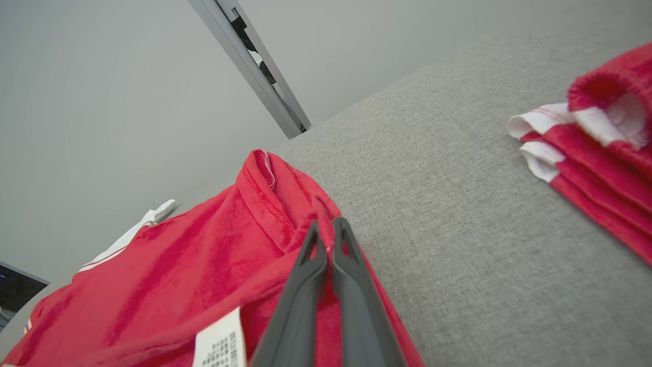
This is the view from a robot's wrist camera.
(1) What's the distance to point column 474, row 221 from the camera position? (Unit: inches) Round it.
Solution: Approximately 5 inches.
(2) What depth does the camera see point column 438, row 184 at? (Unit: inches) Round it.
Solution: 6 inches from the camera.
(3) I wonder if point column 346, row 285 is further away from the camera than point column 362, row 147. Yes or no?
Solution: No
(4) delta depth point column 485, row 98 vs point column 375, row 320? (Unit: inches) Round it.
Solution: That's about 5 inches.
